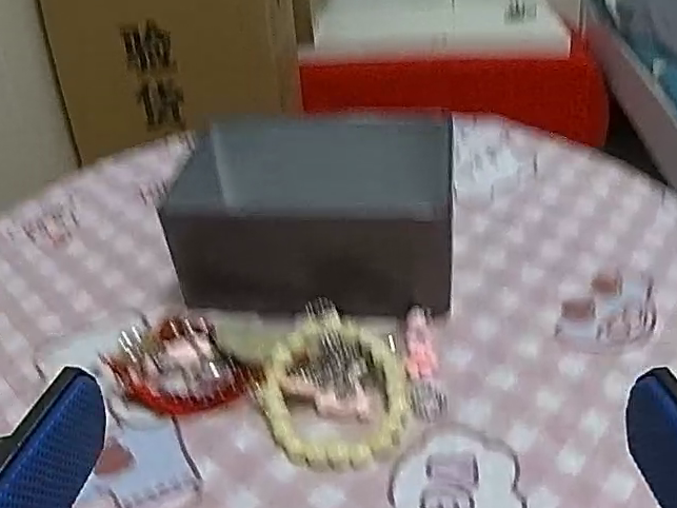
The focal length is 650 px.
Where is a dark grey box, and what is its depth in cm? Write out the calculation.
Position in the image: (279, 216)
Endpoints: (160, 216), (451, 216)
Span in pixels = 451 − 160 = 291 px
Real span ≈ 13.8 cm
Distance from the camera = focal length × real span ÷ span in pixels = 650 × 13.8 ÷ 291 = 30.8 cm
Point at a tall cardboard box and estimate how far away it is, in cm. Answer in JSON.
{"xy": [167, 7], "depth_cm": 111.0}
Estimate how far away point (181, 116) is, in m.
1.232
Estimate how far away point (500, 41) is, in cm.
153.1
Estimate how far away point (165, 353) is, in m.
0.306
